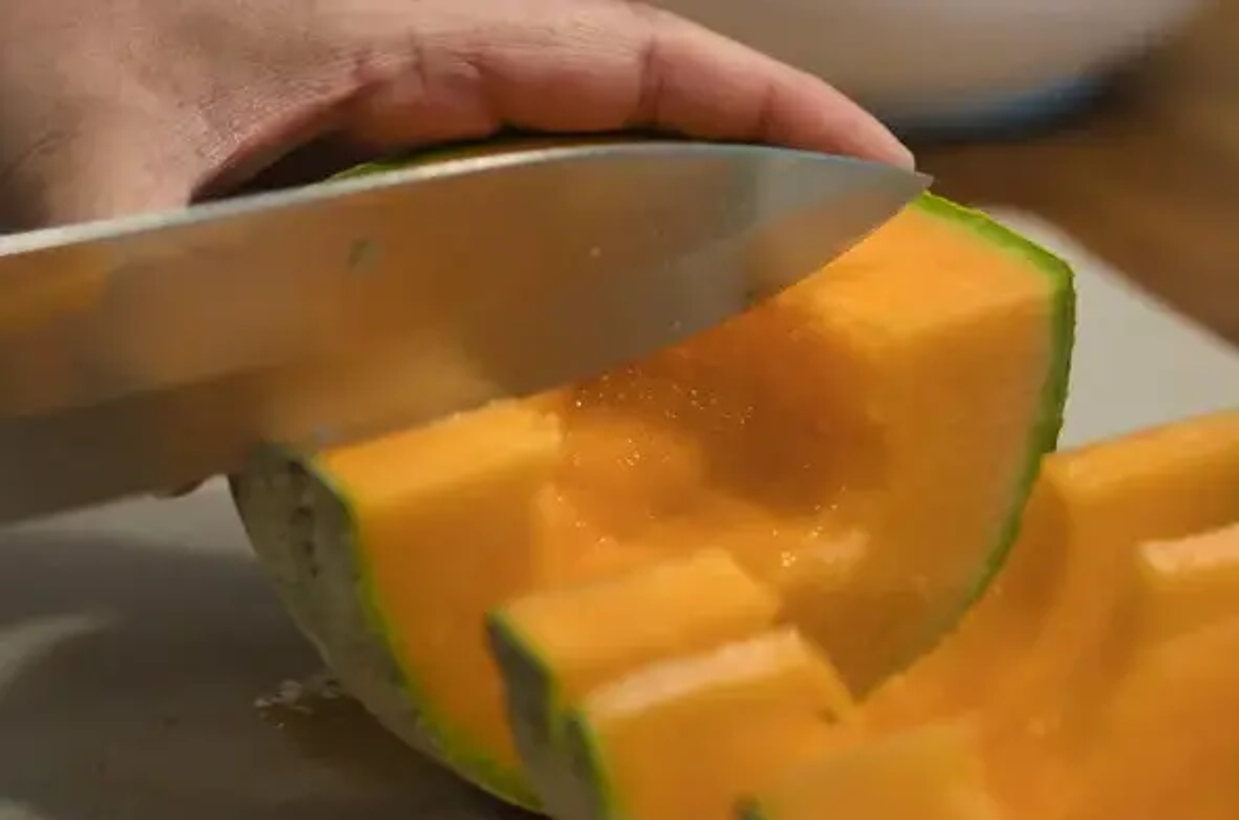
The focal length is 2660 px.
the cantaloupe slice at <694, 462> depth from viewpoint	44 centimetres
